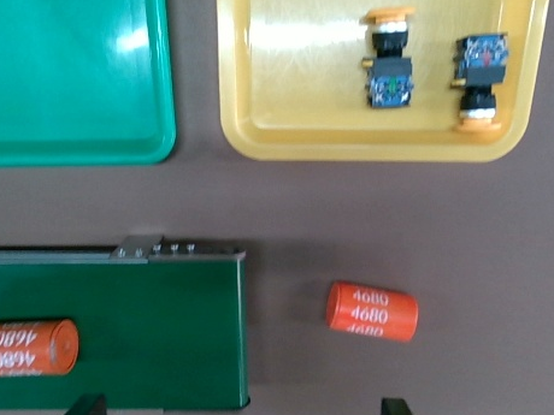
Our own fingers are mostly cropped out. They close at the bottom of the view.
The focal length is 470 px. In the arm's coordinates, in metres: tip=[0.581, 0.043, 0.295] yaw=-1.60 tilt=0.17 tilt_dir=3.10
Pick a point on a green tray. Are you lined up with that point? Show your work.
Green tray: at (159, 316)
Going straight down, the gripper lands at: (264, 214)
Gap right in the picture: about -0.094 m
Gap up in the picture: about -0.078 m
Picture right, in the arm's axes = (cos(yaw), sin(yaw)) = (cos(-1.60), sin(-1.60)) = (-0.029, -1.000)
Picture up, in the arm's axes = (-sin(yaw), cos(yaw)) = (1.000, -0.029)
Move = gap right * picture right + gap up * picture up = -0.094 * (-0.029, -1.000) + (-0.078) * (1.000, -0.029) = (-0.075, 0.096) m
Goal = tip + move = (0.581, 0.043) + (-0.075, 0.096) = (0.506, 0.139) m
Length of the move = sqrt((-0.075)^2 + 0.096^2) = 0.122 m
Lined up (within 0.02 m)? 0.122 >= 0.02, so no
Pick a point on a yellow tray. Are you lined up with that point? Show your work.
Yellow tray: at (293, 6)
Going straight down, the gripper lands at: (264, 214)
Gap right in the picture: about 0.027 m
Gap up in the picture: about 0.183 m
Picture right, in the arm's axes = (cos(yaw), sin(yaw)) = (cos(-1.60), sin(-1.60)) = (-0.029, -1.000)
Picture up, in the arm's axes = (-sin(yaw), cos(yaw)) = (1.000, -0.029)
Move = gap right * picture right + gap up * picture up = 0.027 * (-0.029, -1.000) + 0.183 * (1.000, -0.029) = (0.182, -0.032) m
Goal = tip + move = (0.581, 0.043) + (0.182, -0.032) = (0.763, 0.011) m
Length of the move = sqrt(0.182^2 + (-0.032)^2) = 0.185 m
Lined up (within 0.02 m)? 0.185 >= 0.02, so no
